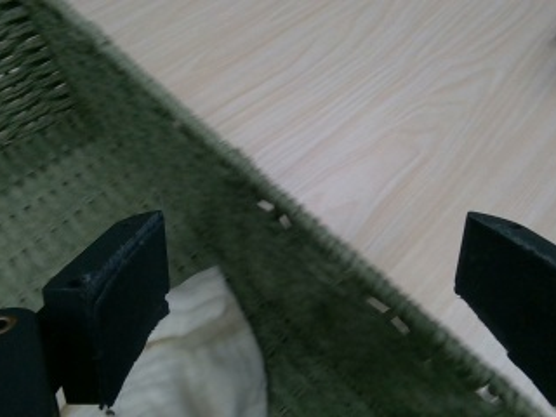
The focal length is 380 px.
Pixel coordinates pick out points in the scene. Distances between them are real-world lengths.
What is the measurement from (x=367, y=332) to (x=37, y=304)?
198 millimetres

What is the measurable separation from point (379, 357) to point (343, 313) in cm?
2.3

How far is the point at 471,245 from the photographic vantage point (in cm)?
9.1

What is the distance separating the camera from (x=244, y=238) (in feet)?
0.608

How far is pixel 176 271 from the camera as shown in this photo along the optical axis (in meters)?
0.238

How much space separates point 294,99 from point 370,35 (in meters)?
0.113

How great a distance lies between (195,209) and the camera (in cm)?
21.8

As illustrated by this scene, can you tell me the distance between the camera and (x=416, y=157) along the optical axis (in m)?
0.288

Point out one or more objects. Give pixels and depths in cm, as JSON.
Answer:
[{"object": "bare desk", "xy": [397, 112], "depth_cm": 30.9}, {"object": "white cloth", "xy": [198, 357], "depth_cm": 19.5}]

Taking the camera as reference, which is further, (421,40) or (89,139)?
(421,40)

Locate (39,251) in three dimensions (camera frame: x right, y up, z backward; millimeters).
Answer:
(-155, -28, -244)

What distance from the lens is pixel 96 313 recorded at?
2.57 inches

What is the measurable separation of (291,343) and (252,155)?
0.138 meters

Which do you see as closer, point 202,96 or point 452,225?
point 452,225

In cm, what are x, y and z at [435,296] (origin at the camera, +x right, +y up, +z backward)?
(9.9, -5.5, -23.7)

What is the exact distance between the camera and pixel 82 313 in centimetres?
6.4

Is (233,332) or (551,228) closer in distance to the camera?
(233,332)

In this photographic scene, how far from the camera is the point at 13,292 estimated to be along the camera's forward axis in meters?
0.231
